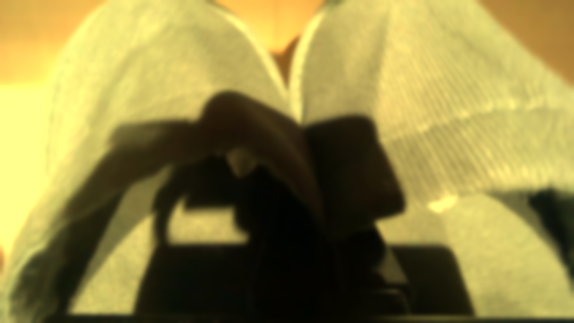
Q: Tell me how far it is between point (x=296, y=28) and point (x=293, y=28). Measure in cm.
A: 0.3 cm
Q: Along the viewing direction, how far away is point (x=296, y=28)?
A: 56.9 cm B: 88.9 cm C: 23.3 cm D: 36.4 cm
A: D
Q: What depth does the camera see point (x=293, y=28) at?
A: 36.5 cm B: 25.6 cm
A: A
